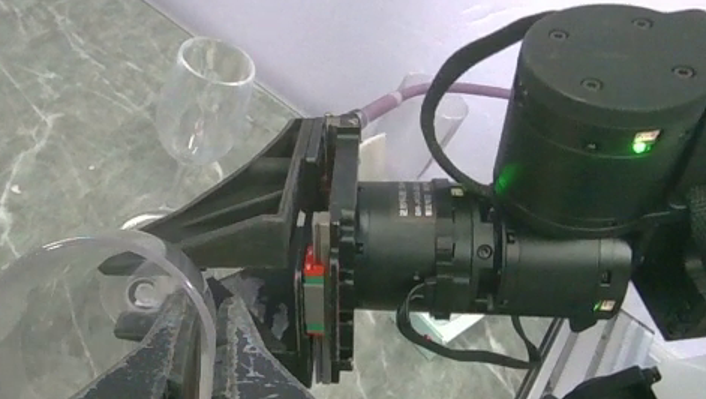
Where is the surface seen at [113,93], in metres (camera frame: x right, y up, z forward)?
(-0.257, 0.114, 0.670)

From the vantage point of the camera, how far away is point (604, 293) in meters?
0.249

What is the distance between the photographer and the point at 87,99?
646mm

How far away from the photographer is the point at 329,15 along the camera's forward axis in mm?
771

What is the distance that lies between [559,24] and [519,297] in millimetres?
97

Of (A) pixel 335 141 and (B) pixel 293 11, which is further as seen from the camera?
(B) pixel 293 11

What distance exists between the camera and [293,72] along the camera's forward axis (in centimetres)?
82.5

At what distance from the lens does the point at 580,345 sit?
0.697 meters

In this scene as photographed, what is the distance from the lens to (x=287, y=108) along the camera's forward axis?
78.3cm

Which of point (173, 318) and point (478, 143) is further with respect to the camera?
point (478, 143)

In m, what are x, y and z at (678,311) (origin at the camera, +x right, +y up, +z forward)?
(0.122, -0.043, 0.267)

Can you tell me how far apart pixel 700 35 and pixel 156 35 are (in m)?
0.672

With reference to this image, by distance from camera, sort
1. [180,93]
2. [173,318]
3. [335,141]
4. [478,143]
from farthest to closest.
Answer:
[478,143] > [180,93] > [335,141] > [173,318]

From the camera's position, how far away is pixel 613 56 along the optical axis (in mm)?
217

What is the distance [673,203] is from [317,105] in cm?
61.4

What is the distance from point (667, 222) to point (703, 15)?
0.070 meters

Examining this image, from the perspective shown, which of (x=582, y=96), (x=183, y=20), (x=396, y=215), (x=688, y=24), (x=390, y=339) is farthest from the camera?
(x=183, y=20)

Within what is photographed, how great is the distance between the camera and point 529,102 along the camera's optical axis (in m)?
0.218

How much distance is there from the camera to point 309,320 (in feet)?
0.796

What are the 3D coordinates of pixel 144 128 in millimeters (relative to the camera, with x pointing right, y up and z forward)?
(-217, 75, 654)

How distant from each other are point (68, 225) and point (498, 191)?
16.01 inches

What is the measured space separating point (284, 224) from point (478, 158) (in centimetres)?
55.9

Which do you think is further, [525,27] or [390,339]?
[390,339]
